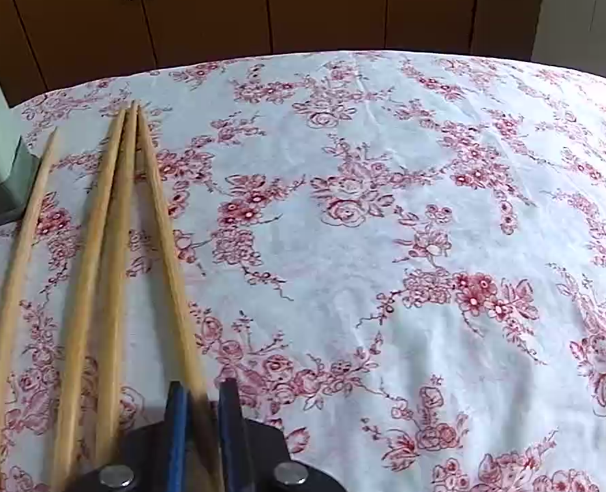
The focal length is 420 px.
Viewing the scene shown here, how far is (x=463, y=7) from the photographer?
4.243ft

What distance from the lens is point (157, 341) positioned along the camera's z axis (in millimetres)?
135

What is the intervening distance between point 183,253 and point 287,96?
0.140m

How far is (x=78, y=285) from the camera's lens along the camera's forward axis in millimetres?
144

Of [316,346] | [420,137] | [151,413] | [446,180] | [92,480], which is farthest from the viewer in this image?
[420,137]

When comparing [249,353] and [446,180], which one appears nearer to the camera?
[249,353]

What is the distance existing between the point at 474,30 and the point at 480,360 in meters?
1.642

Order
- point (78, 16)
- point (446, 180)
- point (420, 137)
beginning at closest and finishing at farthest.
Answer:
point (446, 180) → point (420, 137) → point (78, 16)

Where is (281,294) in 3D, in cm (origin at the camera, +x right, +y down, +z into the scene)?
(-0.8, 1.8, 15.2)

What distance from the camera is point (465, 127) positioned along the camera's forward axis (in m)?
0.244

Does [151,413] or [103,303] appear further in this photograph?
[103,303]

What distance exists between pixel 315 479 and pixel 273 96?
228mm

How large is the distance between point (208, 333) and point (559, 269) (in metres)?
0.158

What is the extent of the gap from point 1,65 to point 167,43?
544mm

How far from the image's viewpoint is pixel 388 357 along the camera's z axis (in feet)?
0.448

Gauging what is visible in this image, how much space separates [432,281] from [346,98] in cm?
14.5

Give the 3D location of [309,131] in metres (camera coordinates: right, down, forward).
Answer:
(0.006, -0.063, 0.227)

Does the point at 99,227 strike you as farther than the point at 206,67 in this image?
No

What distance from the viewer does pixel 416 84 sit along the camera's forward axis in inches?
11.01

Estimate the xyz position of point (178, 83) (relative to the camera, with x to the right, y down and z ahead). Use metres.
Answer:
(-0.081, -0.115, 0.267)

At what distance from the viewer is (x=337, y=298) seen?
0.152 meters

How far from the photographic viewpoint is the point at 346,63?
29.5cm

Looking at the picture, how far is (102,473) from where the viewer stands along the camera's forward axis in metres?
0.067
